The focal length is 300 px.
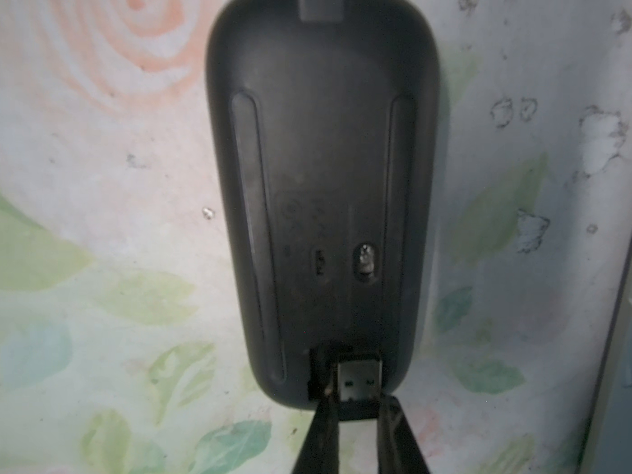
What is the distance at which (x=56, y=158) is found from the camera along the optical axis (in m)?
0.095

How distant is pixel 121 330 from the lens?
0.116m

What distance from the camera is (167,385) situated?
0.126 meters

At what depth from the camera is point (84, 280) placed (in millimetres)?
109

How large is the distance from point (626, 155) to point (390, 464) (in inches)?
4.93

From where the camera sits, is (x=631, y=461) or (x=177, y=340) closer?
(x=177, y=340)

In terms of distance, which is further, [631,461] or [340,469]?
[631,461]

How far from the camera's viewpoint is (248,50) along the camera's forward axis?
67 millimetres

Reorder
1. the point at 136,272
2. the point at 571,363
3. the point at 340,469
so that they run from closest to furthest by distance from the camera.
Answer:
the point at 340,469
the point at 136,272
the point at 571,363

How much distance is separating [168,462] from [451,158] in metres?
0.164

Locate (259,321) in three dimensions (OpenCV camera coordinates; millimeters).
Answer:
(-15, 22, 88)

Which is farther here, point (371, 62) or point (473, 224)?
point (473, 224)

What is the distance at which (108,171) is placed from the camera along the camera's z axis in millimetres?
97

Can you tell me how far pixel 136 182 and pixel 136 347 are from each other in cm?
5.8

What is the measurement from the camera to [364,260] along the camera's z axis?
0.262ft

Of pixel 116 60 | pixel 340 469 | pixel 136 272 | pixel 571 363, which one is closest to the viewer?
pixel 340 469

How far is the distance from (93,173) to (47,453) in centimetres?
11.3

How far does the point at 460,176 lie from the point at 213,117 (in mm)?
78

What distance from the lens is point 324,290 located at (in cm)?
8.3

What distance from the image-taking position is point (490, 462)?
153mm

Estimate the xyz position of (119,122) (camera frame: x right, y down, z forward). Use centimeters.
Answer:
(-5.4, -3.0, 9.2)

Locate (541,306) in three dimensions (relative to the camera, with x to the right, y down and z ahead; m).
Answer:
(0.096, 0.028, 0.119)

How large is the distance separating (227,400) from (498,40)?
0.508 feet
